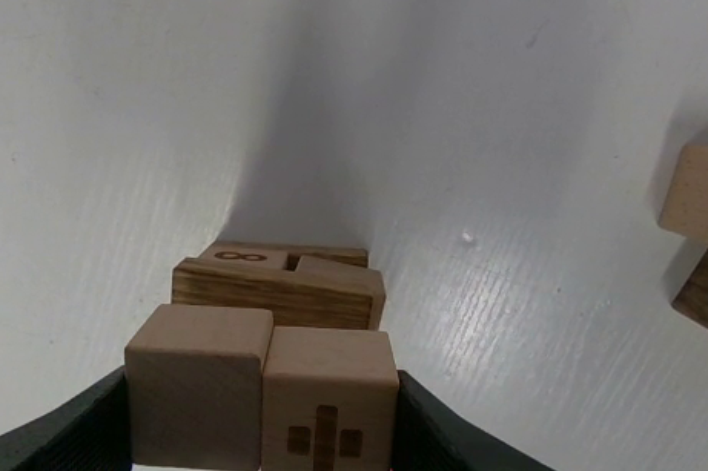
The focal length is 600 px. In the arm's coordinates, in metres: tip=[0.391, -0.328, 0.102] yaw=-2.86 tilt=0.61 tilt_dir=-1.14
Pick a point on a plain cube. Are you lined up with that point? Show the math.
Plain cube: at (197, 388)
Spot straight below the gripper: (262, 380)
Error right in the picture: about -0.011 m
Error up in the picture: about 0.005 m
Picture right, in the arm's axes = (cos(yaw), sin(yaw)) = (cos(-2.86), sin(-2.86)) = (-0.961, -0.278)
Picture up, in the arm's axes = (-sin(yaw), cos(yaw)) = (0.278, -0.961)
Move = error right * picture right + error up * picture up = -0.011 * (-0.961, -0.278) + 0.005 * (0.278, -0.961) = (0.012, -0.002) m
Goal = tip + move = (0.391, -0.328) + (0.012, -0.002) = (0.403, -0.330) m
Length of the move = sqrt(0.012^2 + (-0.002)^2) = 0.012 m
Lined up (within 0.02 m)? 0.012 < 0.02, so yes
